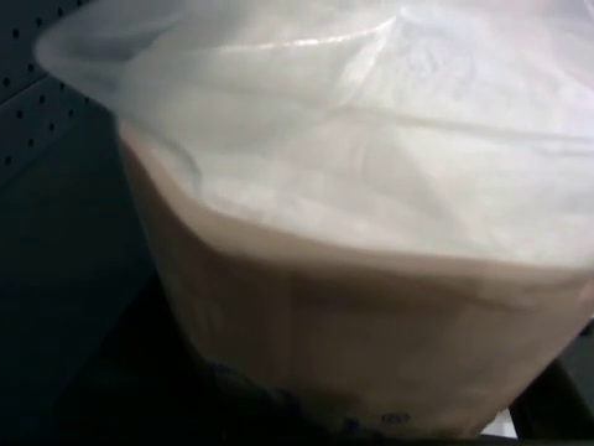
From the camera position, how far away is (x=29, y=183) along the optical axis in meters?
0.315

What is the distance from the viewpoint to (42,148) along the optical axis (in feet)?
1.082

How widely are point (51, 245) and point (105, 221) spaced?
0.127 ft

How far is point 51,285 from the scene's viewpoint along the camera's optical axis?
0.883 feet

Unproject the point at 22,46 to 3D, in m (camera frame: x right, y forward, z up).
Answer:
(-0.197, 0.299, 0.127)

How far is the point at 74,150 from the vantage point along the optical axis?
0.348 metres

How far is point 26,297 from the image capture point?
26.0cm

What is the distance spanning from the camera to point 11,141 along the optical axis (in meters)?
0.304

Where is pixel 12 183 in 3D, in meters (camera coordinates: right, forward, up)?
(-0.213, 0.311, 0.029)

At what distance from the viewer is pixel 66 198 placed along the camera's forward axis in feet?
1.031

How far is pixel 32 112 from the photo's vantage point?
31.6 centimetres

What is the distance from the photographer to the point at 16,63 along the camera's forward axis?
0.975 ft

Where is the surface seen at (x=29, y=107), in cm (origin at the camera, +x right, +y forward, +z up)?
(-20.2, 31.3, 8.7)

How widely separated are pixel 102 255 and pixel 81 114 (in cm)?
15.0

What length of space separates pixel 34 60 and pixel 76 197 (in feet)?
0.345

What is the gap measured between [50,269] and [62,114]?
5.58 inches
